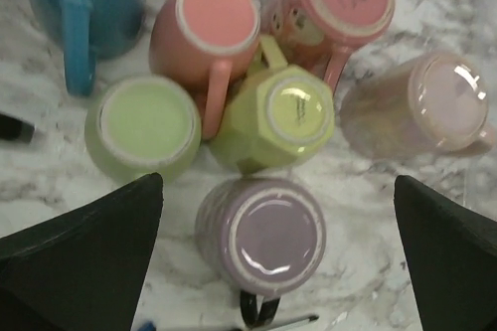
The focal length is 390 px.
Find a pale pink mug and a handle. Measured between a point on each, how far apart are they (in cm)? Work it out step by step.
Pale pink mug: pixel (330, 7), depth ~ 28.2 cm
Handle: pixel (77, 9), depth ~ 23.9 cm
Offset in the image plane ~ 16.1 cm
Depth offset = 28.2 - 23.9 = 4.3 cm
Distance = sqrt(offset in the image plane**2 + depth offset**2) = sqrt(16.1**2 + 4.3**2) = 16.7 cm
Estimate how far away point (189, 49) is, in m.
0.259
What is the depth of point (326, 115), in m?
0.276
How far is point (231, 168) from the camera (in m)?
0.339
